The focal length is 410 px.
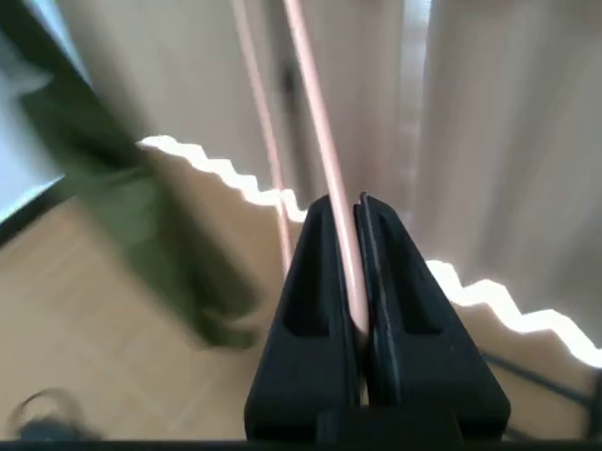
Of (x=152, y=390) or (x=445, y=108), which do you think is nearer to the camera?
(x=445, y=108)

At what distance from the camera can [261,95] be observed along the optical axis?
3.346ft

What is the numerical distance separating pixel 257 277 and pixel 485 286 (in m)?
0.68

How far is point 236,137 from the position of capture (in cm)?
122.5

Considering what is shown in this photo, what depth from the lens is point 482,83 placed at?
701 mm

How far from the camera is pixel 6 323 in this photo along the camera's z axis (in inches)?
56.97

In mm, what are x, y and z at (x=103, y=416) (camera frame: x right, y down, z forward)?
(-572, 556, 1201)

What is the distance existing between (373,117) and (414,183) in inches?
8.22

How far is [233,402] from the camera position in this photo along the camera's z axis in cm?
113.6

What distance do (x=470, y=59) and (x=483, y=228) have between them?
46.5 cm

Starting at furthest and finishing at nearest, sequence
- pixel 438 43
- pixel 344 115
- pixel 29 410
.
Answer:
1. pixel 29 410
2. pixel 344 115
3. pixel 438 43

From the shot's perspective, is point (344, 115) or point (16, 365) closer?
point (344, 115)

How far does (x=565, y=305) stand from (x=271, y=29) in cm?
99.2

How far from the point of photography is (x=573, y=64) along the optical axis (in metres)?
0.61

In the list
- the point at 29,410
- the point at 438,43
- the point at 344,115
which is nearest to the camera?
the point at 438,43

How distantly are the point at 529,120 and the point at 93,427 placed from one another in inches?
53.33

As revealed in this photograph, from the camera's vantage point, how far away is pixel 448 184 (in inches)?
37.08

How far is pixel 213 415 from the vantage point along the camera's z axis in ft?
3.72

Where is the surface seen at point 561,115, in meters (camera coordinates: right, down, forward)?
(0.450, -0.190, 0.680)

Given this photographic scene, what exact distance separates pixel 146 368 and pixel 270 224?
58.2cm

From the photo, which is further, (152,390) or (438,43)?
(152,390)

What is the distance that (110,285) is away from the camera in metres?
1.43

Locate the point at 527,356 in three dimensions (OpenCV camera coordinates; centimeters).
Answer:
(56.9, 32.9, 99.4)
